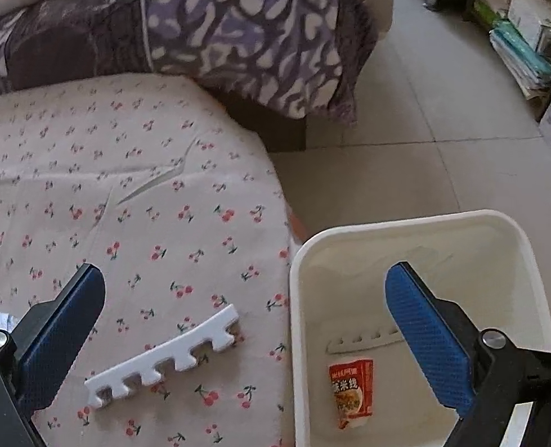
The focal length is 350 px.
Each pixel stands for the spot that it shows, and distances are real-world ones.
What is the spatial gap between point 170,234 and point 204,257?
0.039m

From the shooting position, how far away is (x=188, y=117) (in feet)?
1.197

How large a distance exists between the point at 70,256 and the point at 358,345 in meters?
0.388

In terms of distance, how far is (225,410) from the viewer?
0.221 meters

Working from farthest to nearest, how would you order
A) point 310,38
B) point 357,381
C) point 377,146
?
point 377,146 > point 357,381 > point 310,38

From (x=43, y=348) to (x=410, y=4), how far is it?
4.169ft

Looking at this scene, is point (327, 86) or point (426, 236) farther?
point (327, 86)

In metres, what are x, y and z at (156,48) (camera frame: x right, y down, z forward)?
(-0.161, -0.236, 0.409)

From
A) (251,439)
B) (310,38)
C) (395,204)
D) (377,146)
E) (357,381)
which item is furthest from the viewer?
(377,146)

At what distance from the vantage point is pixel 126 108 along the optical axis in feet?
1.225

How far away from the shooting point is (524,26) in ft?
1.893

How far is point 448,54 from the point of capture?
0.799m

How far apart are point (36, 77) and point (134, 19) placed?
0.195 metres

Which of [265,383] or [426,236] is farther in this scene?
[426,236]

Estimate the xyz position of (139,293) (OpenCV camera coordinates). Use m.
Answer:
(-0.109, 0.060, 0.267)

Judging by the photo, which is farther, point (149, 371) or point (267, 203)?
point (267, 203)

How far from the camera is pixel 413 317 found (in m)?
0.096

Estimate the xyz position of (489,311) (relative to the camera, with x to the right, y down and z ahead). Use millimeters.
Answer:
(231, 103, 317)

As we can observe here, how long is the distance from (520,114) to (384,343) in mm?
655

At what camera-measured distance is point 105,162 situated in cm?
33.3

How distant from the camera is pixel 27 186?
320mm

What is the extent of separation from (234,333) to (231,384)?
3.9 cm

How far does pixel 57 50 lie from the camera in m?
0.396
